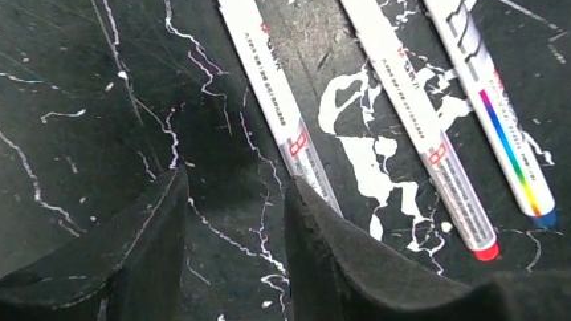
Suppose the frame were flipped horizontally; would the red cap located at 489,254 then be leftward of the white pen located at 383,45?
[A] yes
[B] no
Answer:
A
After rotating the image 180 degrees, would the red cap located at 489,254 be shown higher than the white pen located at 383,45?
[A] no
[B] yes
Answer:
B
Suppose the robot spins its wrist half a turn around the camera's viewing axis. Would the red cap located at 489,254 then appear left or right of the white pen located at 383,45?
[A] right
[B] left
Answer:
B
